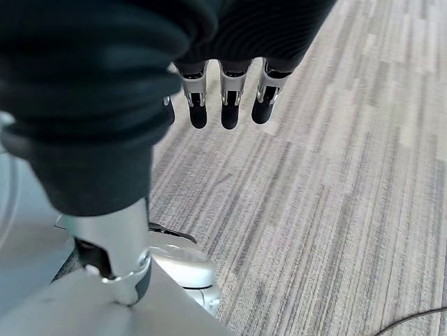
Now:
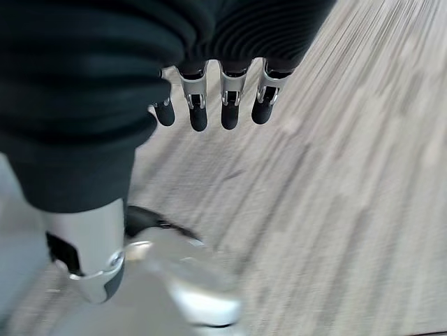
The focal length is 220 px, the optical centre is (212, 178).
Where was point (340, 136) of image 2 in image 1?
[317, 132]
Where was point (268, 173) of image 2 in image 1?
[254, 174]
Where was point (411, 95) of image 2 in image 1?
[378, 86]
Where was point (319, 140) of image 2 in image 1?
[297, 138]
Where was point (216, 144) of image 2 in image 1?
[202, 154]
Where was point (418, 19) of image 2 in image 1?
[377, 16]
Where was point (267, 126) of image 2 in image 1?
[248, 132]
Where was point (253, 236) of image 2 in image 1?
[247, 233]
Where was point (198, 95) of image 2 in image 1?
on the gripper
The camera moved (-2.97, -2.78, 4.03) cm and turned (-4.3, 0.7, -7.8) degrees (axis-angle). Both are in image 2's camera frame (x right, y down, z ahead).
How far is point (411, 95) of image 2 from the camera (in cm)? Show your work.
Match in image 1: (378, 86)
Lens distortion: small
Without the rotation = (378, 86) rotated by (4.3, -0.7, 7.8) degrees = (391, 91)
Disparity in x = 391 − 411 = -20 px
Pixels from centre = 391 − 212 = 179 px
Depth = (focal length × move right − pixels from centre × move ahead) ÷ disparity = (220 × (-2.97) − 179 × 4.03) ÷ (-20) = (-653.4 − 721.37) ÷ (-20) = -1374.77 ÷ (-20) = 68.7 cm
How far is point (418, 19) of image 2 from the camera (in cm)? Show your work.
Match in image 1: (377, 16)
Lens distortion: too large to triangulate
Depth by eye ≈ 84.4 cm
